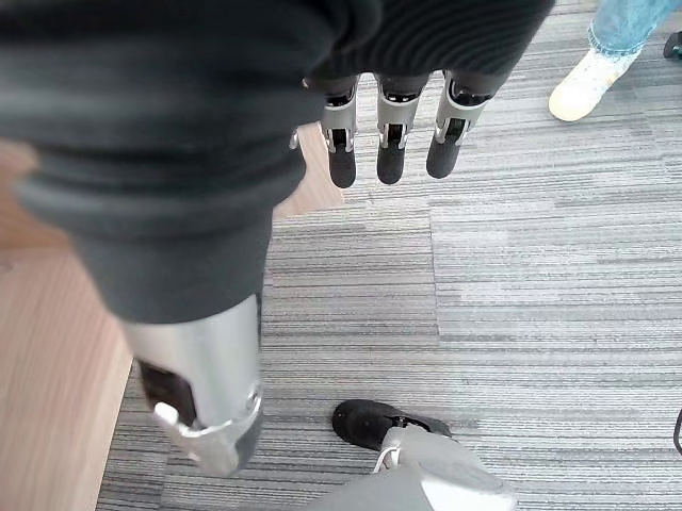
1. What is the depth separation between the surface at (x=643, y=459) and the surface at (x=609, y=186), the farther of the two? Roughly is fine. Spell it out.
One hundred forty-seven millimetres.
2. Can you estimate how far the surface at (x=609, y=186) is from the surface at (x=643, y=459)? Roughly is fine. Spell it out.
Four hundred sixty-seven millimetres.
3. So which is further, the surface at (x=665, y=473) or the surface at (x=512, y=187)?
The surface at (x=512, y=187).
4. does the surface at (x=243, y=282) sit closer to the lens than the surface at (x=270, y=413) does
Yep.
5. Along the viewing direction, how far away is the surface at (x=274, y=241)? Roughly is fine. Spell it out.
Seven hundred nine millimetres.
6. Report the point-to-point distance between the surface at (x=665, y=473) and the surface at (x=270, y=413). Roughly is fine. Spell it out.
Six hundred six millimetres.
